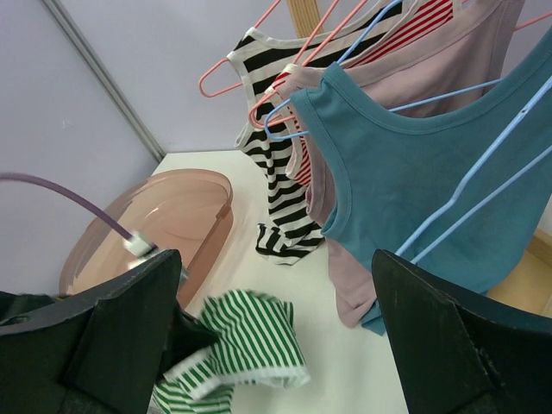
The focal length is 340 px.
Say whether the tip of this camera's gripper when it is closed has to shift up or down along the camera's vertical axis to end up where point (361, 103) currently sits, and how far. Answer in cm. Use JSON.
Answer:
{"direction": "up", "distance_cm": 13.2}

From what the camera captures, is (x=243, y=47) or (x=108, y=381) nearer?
(x=108, y=381)

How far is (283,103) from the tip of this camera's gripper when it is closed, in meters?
0.250

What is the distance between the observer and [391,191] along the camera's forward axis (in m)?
0.440

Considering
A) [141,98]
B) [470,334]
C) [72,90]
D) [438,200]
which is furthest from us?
[141,98]

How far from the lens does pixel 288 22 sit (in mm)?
715

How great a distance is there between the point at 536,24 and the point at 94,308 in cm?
80.9

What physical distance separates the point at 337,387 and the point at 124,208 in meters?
0.676

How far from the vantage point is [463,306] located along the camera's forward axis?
0.270 feet

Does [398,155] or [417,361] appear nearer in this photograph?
[417,361]

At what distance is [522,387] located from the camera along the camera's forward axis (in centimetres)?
6.0

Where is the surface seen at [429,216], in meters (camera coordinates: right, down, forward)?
(0.214, 0.009, 0.482)

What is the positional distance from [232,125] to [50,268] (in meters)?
0.624

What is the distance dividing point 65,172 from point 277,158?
2.091 feet

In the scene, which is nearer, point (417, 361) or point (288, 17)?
point (417, 361)

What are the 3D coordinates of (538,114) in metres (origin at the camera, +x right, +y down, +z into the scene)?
(0.265, -0.098, 0.341)

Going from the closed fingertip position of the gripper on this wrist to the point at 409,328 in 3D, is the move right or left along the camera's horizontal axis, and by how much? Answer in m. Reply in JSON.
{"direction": "right", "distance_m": 0.043}

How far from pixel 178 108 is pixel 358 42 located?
2.089 ft

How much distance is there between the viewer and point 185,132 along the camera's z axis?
3.560ft

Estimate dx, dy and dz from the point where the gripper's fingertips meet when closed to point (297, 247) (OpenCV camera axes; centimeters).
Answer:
(4.1, 5.9, 56.3)

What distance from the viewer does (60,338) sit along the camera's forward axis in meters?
0.067

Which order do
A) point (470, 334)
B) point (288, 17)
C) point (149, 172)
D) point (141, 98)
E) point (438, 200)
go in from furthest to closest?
point (149, 172), point (141, 98), point (288, 17), point (438, 200), point (470, 334)

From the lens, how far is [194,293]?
0.715 m

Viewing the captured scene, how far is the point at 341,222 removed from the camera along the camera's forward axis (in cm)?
45.1

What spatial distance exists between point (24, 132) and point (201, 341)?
0.737 metres

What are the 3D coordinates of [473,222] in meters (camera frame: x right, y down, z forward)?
(0.275, 0.017, 0.474)

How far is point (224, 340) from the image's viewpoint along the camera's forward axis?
429 mm
